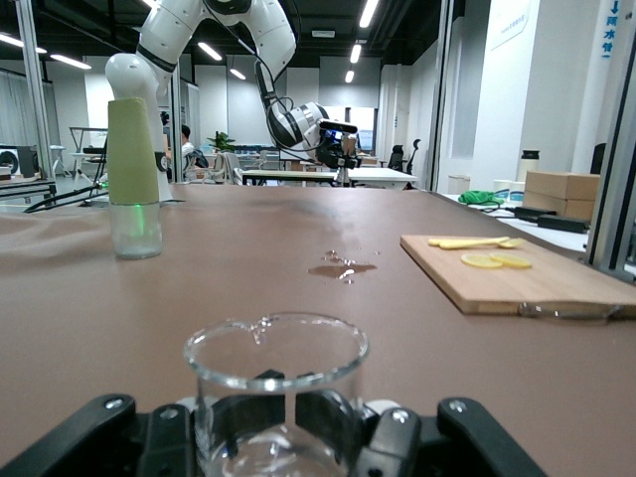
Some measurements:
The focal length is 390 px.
### Quick one: tapping the cup to move it nearer the bottle at pixel (133, 188). left or right side, as seen in the image?
right

### After the bottle at pixel (133, 188) and the cup trade places, the cup ends up on which side of where it started in the image, right or left?
left

### Would the cup need a longer hook than the bottle at pixel (133, 188) to pull it in to the camera?
no

